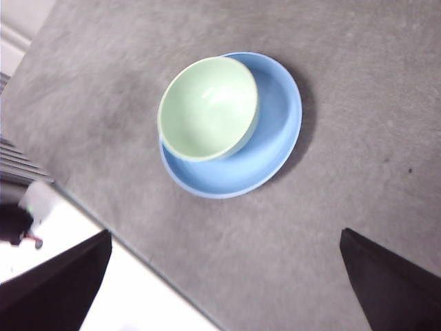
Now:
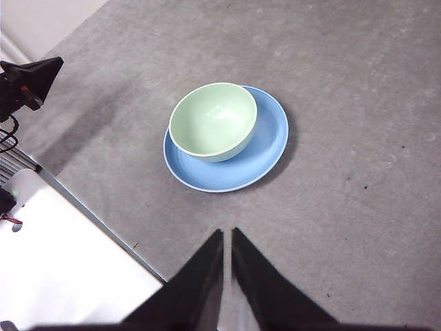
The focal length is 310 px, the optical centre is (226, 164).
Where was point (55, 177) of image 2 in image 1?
[64, 188]
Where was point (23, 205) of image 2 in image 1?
[40, 221]
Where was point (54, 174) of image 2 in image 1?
[63, 185]
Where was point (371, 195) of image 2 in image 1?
[418, 181]
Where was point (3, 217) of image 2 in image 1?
[24, 235]
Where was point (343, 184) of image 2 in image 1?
[380, 168]
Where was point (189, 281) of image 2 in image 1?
on the gripper
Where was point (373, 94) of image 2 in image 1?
[413, 34]
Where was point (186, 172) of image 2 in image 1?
[190, 171]
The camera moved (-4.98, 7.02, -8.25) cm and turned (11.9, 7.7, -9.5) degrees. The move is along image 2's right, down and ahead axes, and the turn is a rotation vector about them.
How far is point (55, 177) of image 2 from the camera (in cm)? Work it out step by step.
Same point in image 1: (64, 188)
Lens distortion: small
Corrected for the turn = (64, 188) rotated by (-11.9, -7.7, 9.5) degrees = (-7, 225)
Shift in x = -7 - 55 = -62 px
Pixels from centre = -7 - 226 = -233 px
Depth = (focal length · move right - pixels from centre · move ahead) / shift = (310 · (-4.98) - (-233) · (-8.25)) / (-62) = (-1543.8 - 1922.25) / (-62) = -3466.05 / (-62) = 55.9 cm
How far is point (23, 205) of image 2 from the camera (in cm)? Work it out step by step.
Same point in image 1: (40, 221)
Lens distortion: small
Corrected for the turn = (40, 221) rotated by (-11.9, -7.7, 9.5) degrees = (-49, 259)
Shift in x = -49 - 23 = -72 px
Pixels from centre = -49 - 226 = -275 px
Depth = (focal length · move right - pixels from centre · move ahead) / shift = (310 · (-4.98) - (-275) · (-8.25)) / (-72) = (-1543.8 - 2268.75) / (-72) = -3812.55 / (-72) = 53.0 cm
